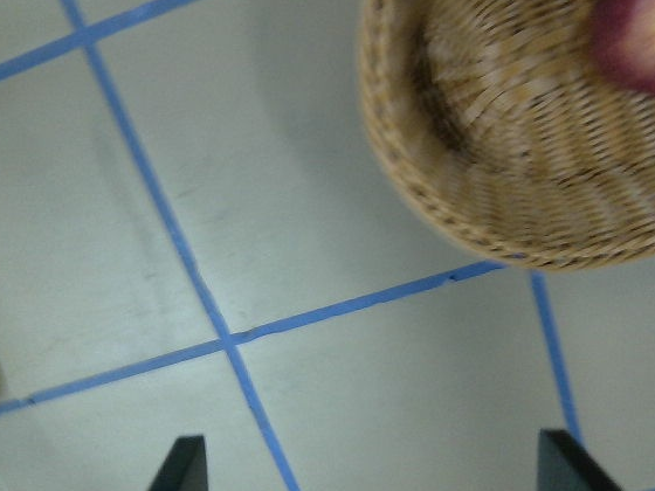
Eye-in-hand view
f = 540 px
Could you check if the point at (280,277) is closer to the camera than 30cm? no
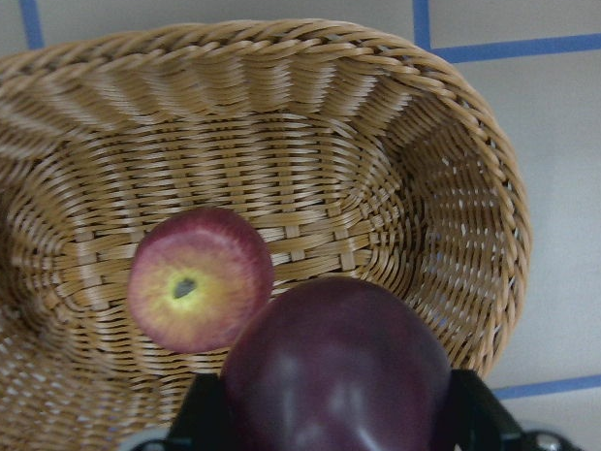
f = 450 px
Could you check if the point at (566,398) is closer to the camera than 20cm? no
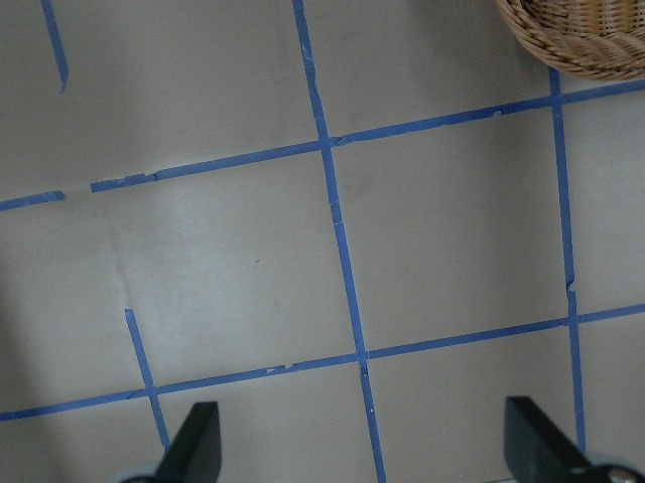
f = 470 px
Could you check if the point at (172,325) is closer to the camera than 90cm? yes
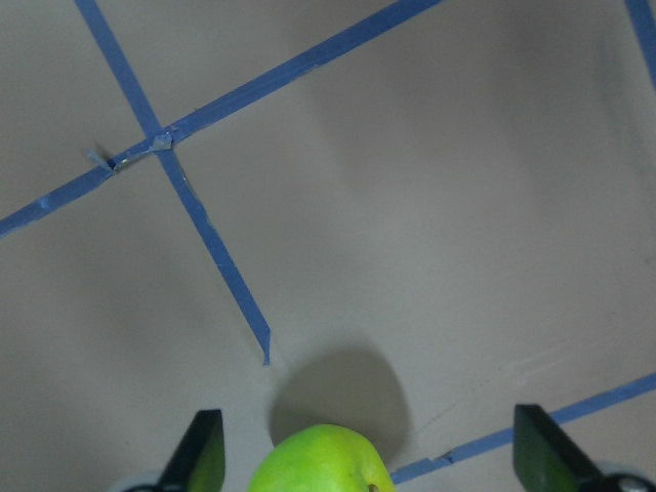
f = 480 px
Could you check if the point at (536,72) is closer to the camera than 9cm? no
